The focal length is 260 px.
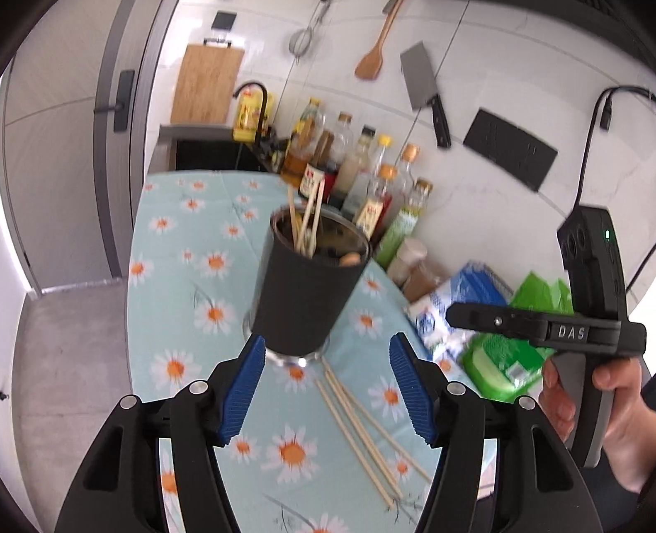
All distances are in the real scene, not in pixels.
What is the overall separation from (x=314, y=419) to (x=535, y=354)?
36.0cm

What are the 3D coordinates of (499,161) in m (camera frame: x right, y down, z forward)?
(0.301, -0.188, 0.352)

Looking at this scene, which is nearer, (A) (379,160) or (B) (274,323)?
(B) (274,323)

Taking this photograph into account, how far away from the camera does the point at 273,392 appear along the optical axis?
26.8cm

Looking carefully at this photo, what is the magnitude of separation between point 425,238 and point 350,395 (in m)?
0.36

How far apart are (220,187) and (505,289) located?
2.214 feet

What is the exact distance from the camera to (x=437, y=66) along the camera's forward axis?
0.40m

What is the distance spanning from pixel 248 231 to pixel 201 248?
0.368 feet

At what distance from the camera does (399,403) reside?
0.30 metres

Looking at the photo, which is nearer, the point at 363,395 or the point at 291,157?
the point at 363,395

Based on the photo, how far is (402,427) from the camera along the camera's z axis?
0.28 m

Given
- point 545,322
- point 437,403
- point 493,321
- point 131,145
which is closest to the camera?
point 437,403

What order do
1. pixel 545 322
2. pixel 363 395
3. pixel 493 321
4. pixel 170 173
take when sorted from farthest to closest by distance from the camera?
pixel 170 173
pixel 363 395
pixel 493 321
pixel 545 322

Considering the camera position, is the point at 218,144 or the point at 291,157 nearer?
the point at 291,157

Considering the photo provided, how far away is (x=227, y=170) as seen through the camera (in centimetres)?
104.7

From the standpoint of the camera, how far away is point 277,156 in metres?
0.82

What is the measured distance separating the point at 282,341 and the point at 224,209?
1.215 ft

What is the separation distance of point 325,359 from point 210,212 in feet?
1.28

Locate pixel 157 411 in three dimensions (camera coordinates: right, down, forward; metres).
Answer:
(-0.059, 0.050, 0.063)

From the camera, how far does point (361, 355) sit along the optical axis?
1.158ft

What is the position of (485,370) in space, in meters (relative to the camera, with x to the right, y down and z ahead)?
(0.273, 0.178, 0.355)

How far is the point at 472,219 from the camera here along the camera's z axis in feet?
1.39
